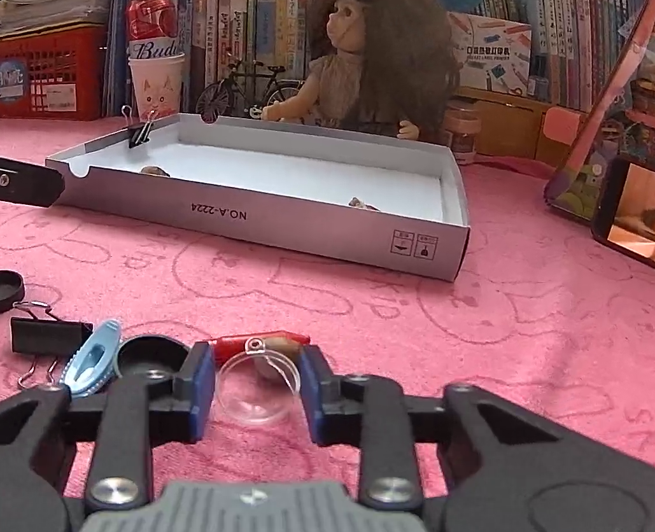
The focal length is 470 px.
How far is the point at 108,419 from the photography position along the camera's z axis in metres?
0.07

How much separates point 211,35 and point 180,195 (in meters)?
0.44

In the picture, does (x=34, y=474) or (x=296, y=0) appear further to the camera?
(x=296, y=0)

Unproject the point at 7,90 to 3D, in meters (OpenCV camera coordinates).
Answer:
(-0.536, -0.298, 0.633)

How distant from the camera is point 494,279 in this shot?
0.968 ft

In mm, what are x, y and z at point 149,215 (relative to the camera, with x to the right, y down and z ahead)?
(-120, -34, 305)

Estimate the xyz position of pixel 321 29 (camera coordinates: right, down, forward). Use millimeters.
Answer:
(0, -289, 534)

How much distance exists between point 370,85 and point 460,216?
0.25 metres

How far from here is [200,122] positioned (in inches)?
19.91

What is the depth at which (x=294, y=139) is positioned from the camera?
0.49 m

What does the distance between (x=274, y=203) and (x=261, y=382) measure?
128mm

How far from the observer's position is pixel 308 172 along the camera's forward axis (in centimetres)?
45.2

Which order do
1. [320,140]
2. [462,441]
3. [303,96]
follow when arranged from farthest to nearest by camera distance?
[303,96] → [320,140] → [462,441]

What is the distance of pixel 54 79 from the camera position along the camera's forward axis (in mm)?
616

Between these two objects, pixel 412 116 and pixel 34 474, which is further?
pixel 412 116

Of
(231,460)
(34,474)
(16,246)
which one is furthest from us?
(16,246)

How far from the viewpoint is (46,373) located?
16.8 cm

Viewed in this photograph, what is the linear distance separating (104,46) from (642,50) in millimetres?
705

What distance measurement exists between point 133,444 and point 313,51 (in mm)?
582

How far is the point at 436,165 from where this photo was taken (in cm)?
47.6

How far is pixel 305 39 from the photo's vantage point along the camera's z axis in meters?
0.61

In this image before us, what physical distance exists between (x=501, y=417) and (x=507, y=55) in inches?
23.28

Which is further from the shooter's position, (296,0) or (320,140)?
(296,0)
